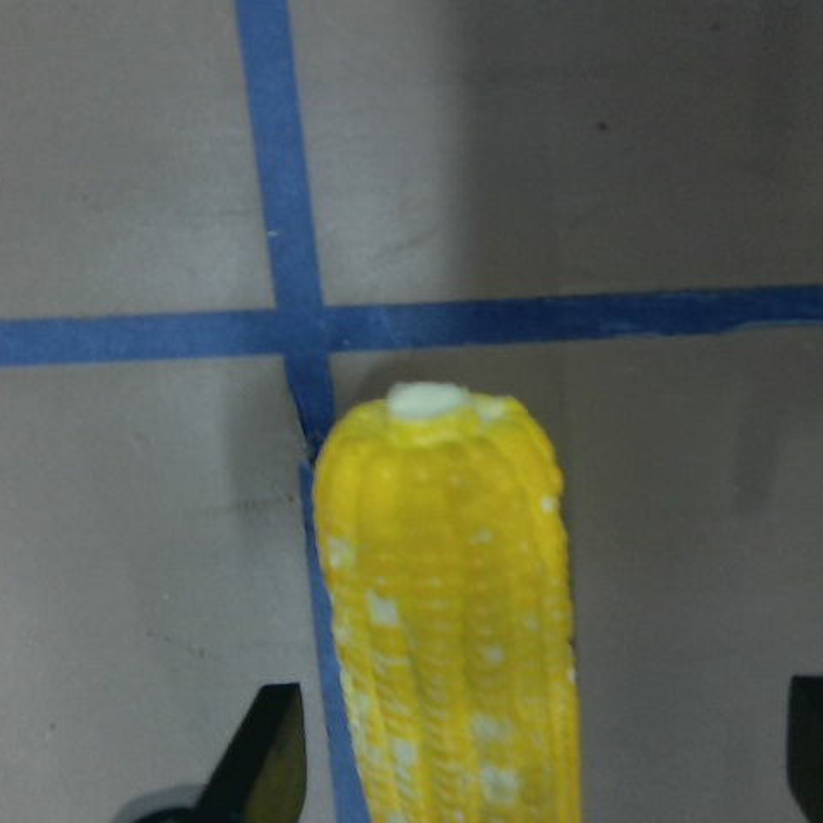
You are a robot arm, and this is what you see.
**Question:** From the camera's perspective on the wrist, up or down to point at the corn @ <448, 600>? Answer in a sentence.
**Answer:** The gripper, to aim squarely at the corn @ <448, 600>, must move in the image up.

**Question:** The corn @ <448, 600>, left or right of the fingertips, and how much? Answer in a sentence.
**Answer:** Laterally, the corn @ <448, 600> lies away from the gripper tips by 0.017 meters left.

